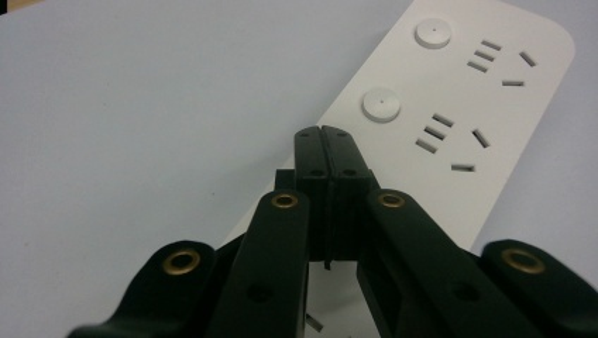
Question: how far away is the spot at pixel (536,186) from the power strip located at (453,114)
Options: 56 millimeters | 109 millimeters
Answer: 56 millimeters

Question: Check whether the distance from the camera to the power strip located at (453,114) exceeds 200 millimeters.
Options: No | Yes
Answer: No

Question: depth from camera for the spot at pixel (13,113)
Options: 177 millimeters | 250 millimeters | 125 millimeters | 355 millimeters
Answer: 177 millimeters

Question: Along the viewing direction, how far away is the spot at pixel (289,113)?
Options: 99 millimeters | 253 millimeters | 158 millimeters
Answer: 158 millimeters

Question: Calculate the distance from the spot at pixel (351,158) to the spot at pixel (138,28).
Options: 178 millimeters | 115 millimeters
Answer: 178 millimeters

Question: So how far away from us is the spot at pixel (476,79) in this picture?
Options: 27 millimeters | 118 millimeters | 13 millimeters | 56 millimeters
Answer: 118 millimeters

